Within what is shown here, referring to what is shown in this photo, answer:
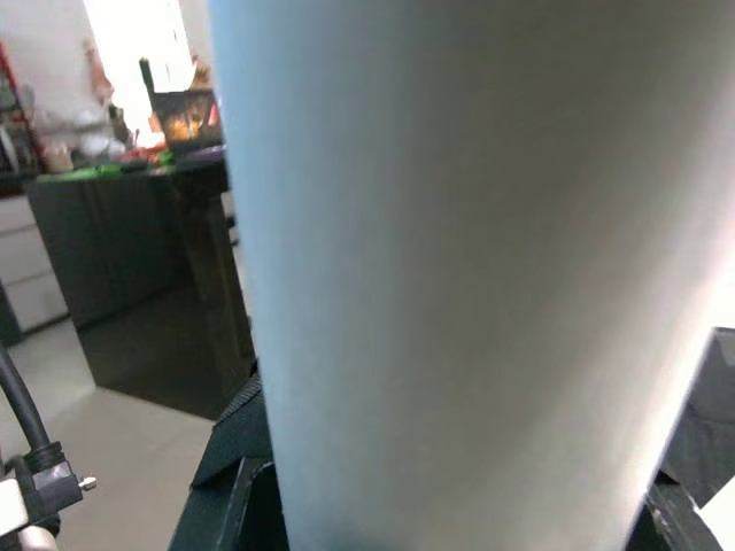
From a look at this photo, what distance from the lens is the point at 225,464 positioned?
0.07 m

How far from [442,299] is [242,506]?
0.132 feet

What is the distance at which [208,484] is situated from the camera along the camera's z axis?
0.06 metres

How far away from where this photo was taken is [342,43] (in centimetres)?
3.7

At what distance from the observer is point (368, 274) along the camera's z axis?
0.146 feet

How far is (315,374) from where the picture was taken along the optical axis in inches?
2.06

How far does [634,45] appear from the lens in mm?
36

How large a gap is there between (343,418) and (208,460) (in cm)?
2.7

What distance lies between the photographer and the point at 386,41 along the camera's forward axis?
0.119ft

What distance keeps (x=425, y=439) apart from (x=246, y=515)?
0.03m

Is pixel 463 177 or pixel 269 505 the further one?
pixel 269 505

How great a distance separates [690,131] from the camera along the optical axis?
40mm

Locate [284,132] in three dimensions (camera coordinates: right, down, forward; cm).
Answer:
(-0.8, -1.3, 4.3)

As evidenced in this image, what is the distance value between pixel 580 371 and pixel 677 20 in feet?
0.10

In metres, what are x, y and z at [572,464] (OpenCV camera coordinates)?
(0.024, 0.022, 0.053)

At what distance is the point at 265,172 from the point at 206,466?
4.5 centimetres

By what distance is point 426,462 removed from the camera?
0.05m

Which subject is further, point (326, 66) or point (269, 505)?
point (269, 505)

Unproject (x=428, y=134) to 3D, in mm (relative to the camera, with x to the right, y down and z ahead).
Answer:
(5, -11, 38)

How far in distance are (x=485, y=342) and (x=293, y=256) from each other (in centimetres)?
2.1
